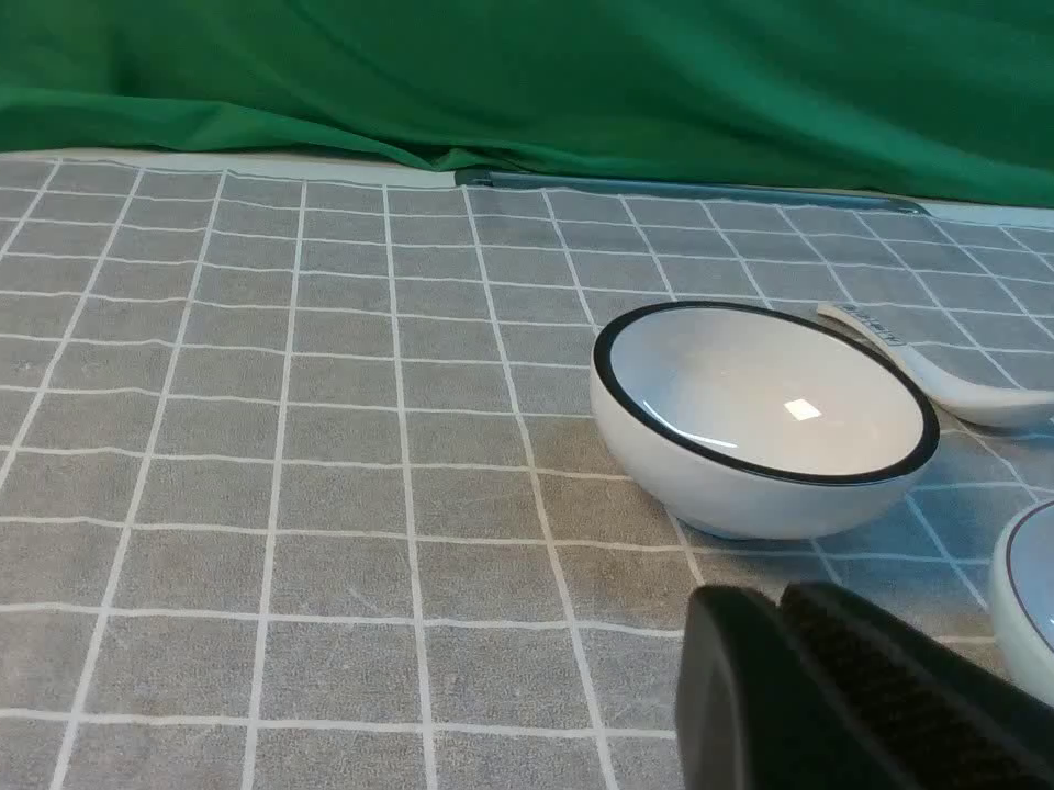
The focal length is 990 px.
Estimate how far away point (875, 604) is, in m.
0.329
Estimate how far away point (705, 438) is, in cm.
36.2
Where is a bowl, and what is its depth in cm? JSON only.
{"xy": [766, 426], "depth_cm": 36.4}
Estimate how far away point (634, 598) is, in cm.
32.4
